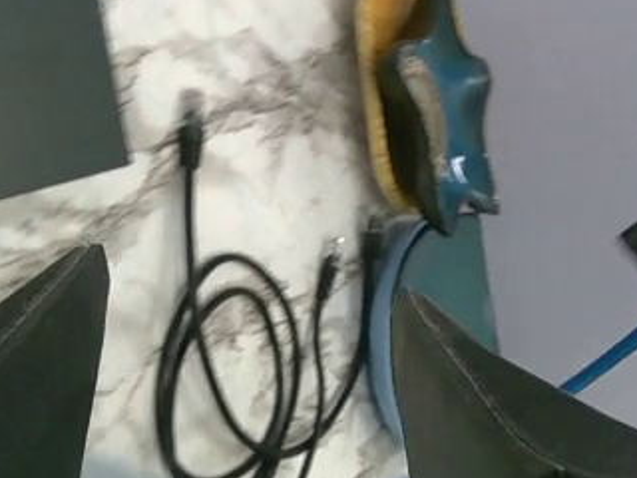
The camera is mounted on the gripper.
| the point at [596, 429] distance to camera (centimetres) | 8.3 |
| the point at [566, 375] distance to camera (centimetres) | 77.7 |
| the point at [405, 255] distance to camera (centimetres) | 58.6 |
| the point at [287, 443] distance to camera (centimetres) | 50.5 |
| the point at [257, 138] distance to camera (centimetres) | 48.4 |
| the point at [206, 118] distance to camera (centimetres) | 44.0 |
